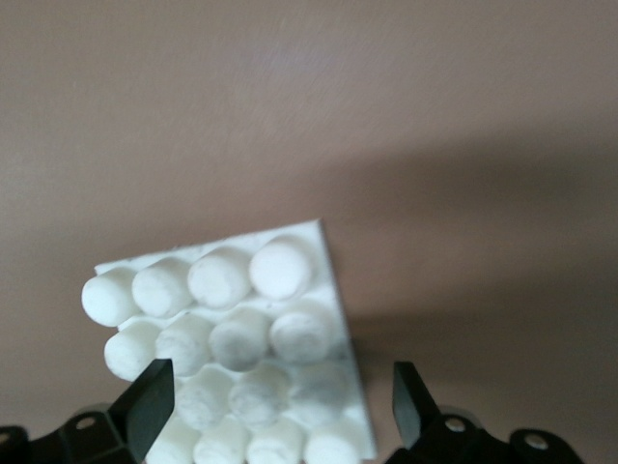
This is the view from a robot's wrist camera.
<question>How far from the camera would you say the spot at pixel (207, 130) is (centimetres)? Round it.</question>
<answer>17 centimeters</answer>
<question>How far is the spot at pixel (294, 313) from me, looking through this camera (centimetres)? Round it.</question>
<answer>17 centimeters</answer>
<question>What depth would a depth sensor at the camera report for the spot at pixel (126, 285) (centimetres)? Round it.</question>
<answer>19 centimeters</answer>
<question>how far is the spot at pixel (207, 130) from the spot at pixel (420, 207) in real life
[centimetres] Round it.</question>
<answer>10 centimeters</answer>
